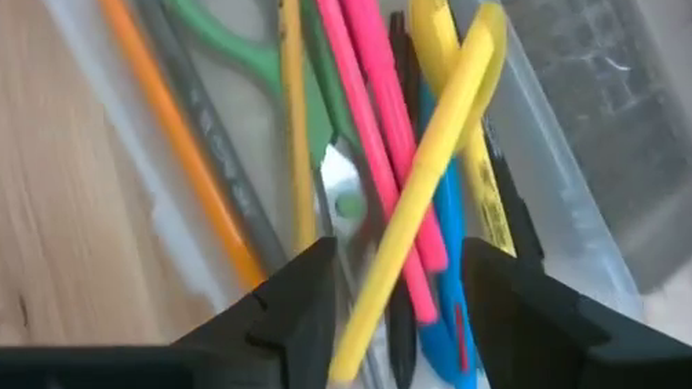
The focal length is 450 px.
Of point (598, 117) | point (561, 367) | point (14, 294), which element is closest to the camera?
point (561, 367)

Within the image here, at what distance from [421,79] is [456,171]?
0.04 m

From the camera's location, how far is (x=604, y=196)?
0.698 feet

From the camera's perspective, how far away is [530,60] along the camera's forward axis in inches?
8.06

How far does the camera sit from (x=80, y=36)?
116 millimetres

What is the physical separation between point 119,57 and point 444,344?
0.465ft

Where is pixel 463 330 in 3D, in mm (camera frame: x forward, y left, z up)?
(164, -43, -49)

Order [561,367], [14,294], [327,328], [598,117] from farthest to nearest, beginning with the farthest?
[598,117], [14,294], [327,328], [561,367]

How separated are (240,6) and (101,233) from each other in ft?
0.29

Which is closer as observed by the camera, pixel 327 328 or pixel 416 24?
pixel 327 328

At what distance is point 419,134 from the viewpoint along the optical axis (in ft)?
0.54

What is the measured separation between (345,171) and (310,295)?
0.297ft

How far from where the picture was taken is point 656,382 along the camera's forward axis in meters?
0.05

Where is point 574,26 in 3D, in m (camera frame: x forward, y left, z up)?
(0.216, -0.114, 0.083)

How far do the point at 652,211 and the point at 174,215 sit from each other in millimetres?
224

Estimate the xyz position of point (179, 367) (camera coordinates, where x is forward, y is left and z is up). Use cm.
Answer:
(3.6, 1.3, -1.4)

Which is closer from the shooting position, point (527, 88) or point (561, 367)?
point (561, 367)

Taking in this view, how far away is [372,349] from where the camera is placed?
0.16 meters

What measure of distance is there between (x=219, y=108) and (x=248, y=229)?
0.04 m

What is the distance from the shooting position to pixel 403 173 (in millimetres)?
156

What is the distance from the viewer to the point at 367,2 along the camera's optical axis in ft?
0.50

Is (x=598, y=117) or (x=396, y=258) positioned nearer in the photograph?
(x=396, y=258)

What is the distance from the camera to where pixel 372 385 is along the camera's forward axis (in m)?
0.16
